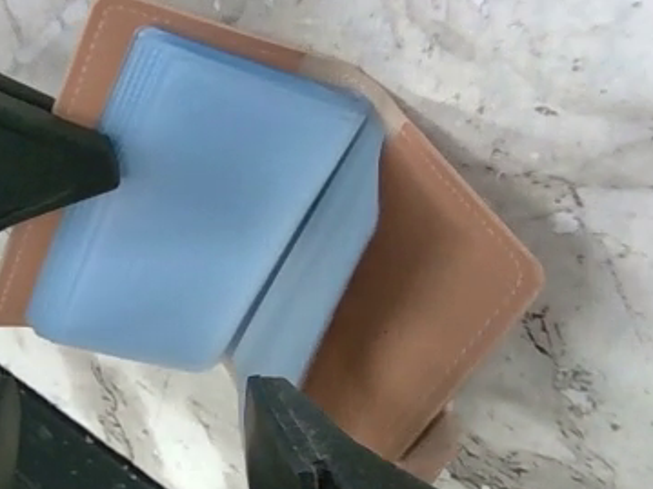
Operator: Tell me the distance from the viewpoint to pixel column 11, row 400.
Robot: Roughly 5.0in
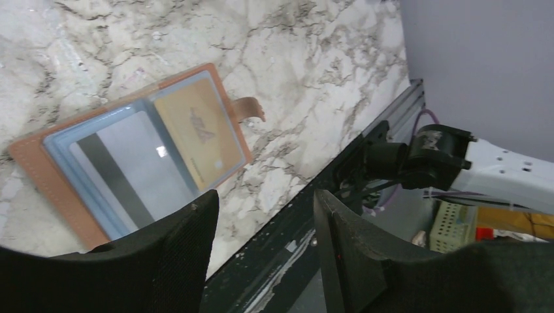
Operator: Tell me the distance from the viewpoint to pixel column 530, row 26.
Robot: Roughly 19.5in
